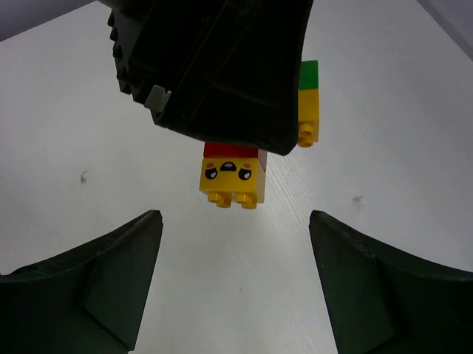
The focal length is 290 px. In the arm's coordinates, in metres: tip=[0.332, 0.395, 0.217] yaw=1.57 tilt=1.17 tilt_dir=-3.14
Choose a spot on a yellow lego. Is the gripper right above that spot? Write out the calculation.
Yellow lego: at (230, 180)
Where the gripper would land: (241, 247)
Offset right in the picture ≈ -0.002 m
Offset up in the picture ≈ 0.020 m
Picture right, in the arm's axes = (cos(yaw), sin(yaw)) = (cos(1.57), sin(1.57)) = (0.001, 1.000)
Picture up, in the arm's axes = (-sin(yaw), cos(yaw)) = (-1.000, 0.001)
Move = offset right * picture right + offset up * picture up = -0.002 * (0.001, 1.000) + 0.020 * (-1.000, 0.001) = (-0.020, -0.002) m
Goal = tip + move = (0.332, 0.395) + (-0.020, -0.002) = (0.312, 0.393) m
Distance to move = sqrt((-0.020)^2 + (-0.002)^2) = 0.02010 m
Lined up (within 0.02 m)? 0.02010 >= 0.02, so no
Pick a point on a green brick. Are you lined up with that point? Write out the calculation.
Green brick: at (309, 68)
Where the gripper would land: (241, 247)
Offset right in the picture ≈ 0.043 m
Offset up in the picture ≈ 0.081 m
Picture right, in the arm's axes = (cos(yaw), sin(yaw)) = (cos(1.57), sin(1.57)) = (0.001, 1.000)
Picture up, in the arm's axes = (-sin(yaw), cos(yaw)) = (-1.000, 0.001)
Move = offset right * picture right + offset up * picture up = 0.043 * (0.001, 1.000) + 0.081 * (-1.000, 0.001) = (-0.081, 0.043) m
Goal = tip + move = (0.332, 0.395) + (-0.081, 0.043) = (0.251, 0.438) m
Distance to move = sqrt((-0.081)^2 + 0.043^2) = 0.092 m
Lined up (within 0.02 m)? 0.092 >= 0.02, so no
